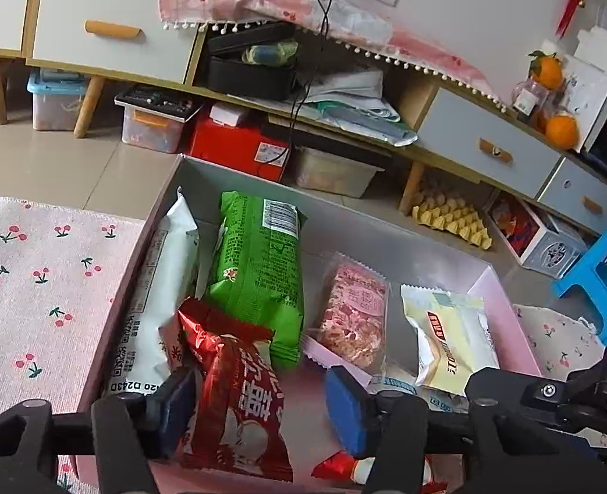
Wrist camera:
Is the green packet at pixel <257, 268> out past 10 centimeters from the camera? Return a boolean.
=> True
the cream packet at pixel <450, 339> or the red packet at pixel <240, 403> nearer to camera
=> The red packet.
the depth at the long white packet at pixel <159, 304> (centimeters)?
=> 17.0 centimeters.
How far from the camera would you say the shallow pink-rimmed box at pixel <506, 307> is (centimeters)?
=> 29.3 centimeters.
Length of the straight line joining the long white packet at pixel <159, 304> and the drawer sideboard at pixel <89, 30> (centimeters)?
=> 83.3 centimeters.
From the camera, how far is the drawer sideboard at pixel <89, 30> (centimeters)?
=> 73.9 centimeters.
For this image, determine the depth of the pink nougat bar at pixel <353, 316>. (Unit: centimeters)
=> 22.6 centimeters.
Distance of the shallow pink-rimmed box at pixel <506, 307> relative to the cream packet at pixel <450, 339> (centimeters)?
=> 7.6 centimeters.
